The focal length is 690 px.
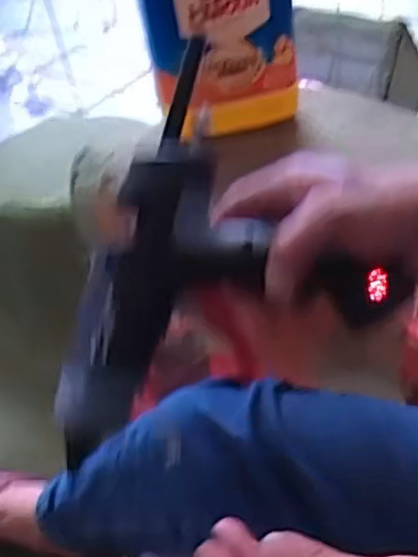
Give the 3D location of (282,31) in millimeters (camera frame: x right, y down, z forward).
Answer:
(73, -233, 669)

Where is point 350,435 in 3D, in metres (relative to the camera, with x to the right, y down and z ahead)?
(0.100, 0.111, 0.469)

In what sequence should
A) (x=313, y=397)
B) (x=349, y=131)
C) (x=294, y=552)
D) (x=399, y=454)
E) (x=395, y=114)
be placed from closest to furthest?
1. (x=294, y=552)
2. (x=399, y=454)
3. (x=313, y=397)
4. (x=349, y=131)
5. (x=395, y=114)

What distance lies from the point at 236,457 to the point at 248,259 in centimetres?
14.0

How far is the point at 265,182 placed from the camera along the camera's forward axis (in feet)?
1.425

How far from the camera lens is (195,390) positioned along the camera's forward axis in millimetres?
510

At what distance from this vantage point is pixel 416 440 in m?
0.461

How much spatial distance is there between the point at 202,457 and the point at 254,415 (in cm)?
4.8

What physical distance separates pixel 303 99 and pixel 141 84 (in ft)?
3.406

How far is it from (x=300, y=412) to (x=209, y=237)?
0.155 m

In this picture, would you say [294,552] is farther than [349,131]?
No

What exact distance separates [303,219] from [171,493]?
0.242m

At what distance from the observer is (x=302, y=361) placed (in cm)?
62.2

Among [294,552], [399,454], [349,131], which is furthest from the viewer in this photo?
[349,131]

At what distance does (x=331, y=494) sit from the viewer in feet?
1.470

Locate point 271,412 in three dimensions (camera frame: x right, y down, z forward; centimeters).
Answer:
(4.6, 9.7, 49.0)

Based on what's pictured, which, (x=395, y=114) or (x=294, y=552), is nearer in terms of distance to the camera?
(x=294, y=552)

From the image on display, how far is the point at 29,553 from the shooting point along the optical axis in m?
0.888

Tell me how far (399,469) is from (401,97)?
3.082ft

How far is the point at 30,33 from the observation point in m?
2.250

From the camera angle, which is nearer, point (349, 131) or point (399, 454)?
point (399, 454)

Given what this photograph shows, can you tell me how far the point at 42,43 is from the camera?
2.318 m

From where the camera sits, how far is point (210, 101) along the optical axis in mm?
704
